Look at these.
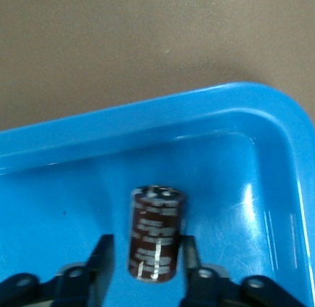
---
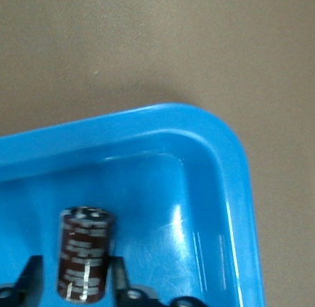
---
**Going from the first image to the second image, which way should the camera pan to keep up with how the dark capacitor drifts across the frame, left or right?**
left

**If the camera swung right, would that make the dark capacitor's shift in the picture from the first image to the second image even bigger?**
yes

